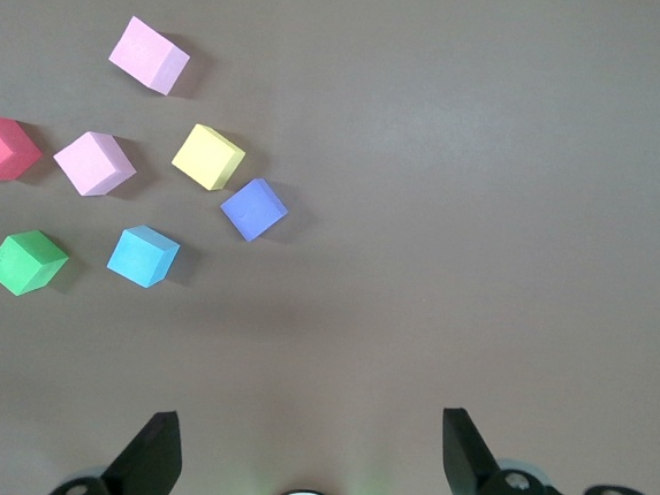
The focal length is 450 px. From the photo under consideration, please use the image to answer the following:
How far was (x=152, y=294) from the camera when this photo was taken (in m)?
0.68

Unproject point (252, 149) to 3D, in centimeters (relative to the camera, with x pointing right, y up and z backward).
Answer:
(-10.8, 13.9, -63.3)

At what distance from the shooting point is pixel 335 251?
0.65m

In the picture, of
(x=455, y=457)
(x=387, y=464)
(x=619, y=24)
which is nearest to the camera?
(x=455, y=457)

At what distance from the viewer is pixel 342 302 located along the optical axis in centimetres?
66.2

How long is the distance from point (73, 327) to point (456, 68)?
681 mm

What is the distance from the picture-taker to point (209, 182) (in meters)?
0.58

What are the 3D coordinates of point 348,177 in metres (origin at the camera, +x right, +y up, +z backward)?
(0.026, 0.098, -0.632)

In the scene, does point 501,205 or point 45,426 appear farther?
point 45,426

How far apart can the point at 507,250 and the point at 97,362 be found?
0.65 meters

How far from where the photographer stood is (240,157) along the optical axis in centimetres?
61.8

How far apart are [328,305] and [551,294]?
0.33 metres

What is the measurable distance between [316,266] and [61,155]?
14.50 inches

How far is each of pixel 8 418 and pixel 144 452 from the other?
79.1 cm

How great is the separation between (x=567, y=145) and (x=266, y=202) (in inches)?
16.57

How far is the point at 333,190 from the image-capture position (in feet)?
2.09

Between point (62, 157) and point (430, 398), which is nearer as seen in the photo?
point (62, 157)

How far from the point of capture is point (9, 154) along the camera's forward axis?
1.942 ft

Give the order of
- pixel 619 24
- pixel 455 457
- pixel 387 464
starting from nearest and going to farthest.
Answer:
pixel 455 457, pixel 619 24, pixel 387 464

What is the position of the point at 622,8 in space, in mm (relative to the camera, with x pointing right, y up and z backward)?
(386, 316, -578)

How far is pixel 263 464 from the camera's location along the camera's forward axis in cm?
71.2

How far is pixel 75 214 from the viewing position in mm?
661

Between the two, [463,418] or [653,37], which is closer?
[463,418]
